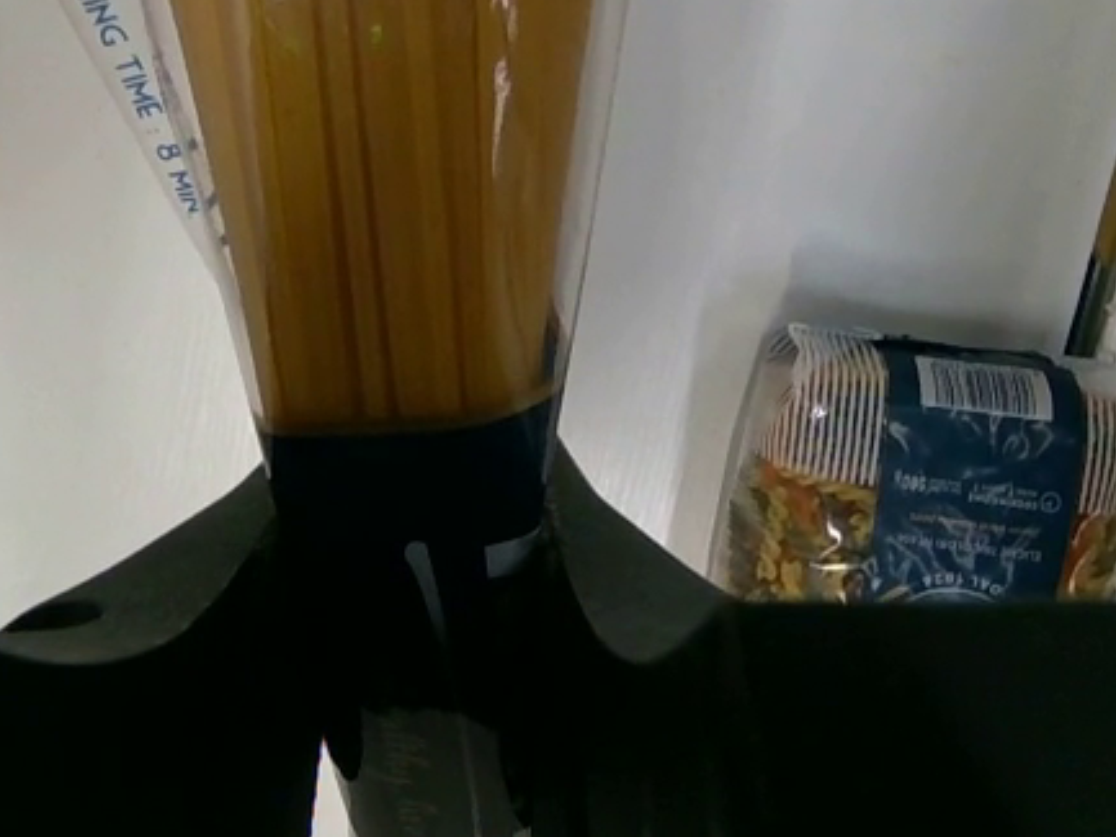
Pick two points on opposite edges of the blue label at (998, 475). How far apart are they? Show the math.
True size ≈ 6.3 cm
Opposite edges: (879, 470), (1080, 479)
Apparent size = √((1080 − 879)² + (479 − 470)²) = 201 px
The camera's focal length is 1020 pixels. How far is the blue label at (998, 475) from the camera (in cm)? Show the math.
Depth = focal length × true size ÷ apparent size = 1020 × 6.3 ÷ 201 = 32.0 cm
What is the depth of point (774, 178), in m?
0.374
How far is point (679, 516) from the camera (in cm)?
39.8
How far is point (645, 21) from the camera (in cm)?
36.7
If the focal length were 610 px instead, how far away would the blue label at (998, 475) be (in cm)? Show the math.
Depth = focal length × true size ÷ apparent size = 610 × 6.3 ÷ 201 = 19.1 cm
